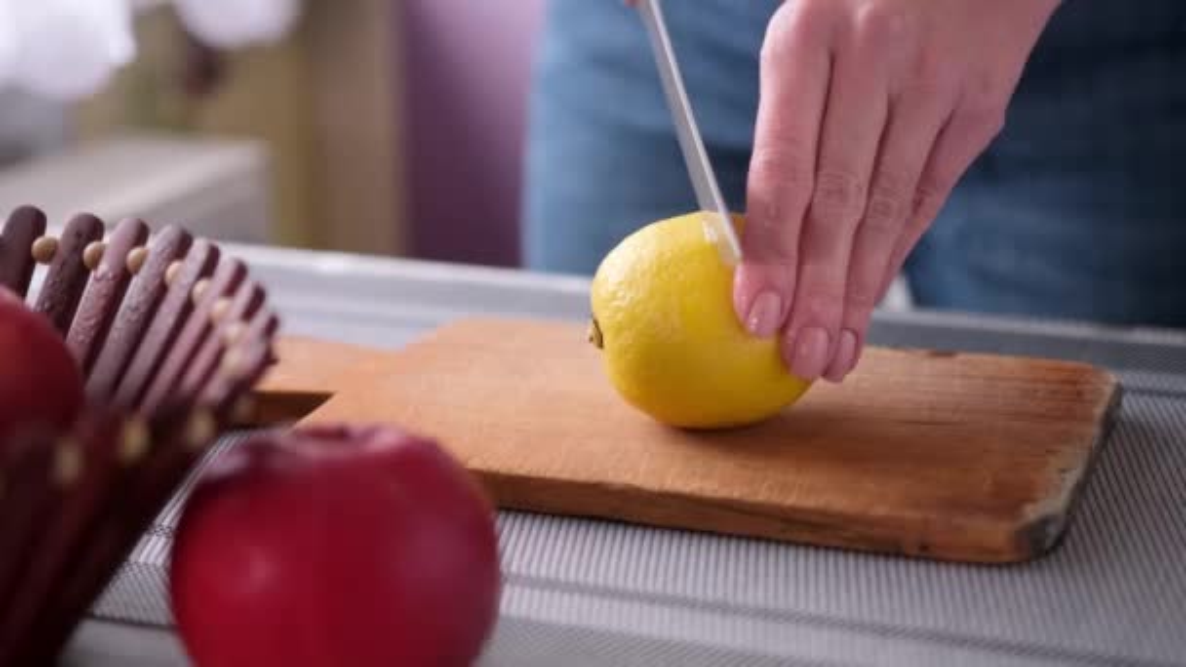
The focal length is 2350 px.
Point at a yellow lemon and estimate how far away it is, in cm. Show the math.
Location: (683, 332)
Edges: (619, 244), (748, 424)
Size in the image = √((748 − 619)² + (424 − 244)²) = 221 px
Actual size ≈ 6.5 cm
Distance = focal length × actual size / size in the image = 2350 × 6.5 / 221 = 69.1 cm
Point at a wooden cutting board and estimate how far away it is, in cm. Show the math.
Location: (736, 482)
Edges: (256, 394), (1087, 470)
Size in the image = √((1087 − 256)² + (470 − 394)²) = 834 px
Actual size ≈ 24.7 cm
Distance = focal length × actual size / size in the image = 2350 × 24.7 / 834 = 69.6 cm
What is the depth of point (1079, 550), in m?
0.65
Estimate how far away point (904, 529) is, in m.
0.65
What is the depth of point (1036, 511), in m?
0.65
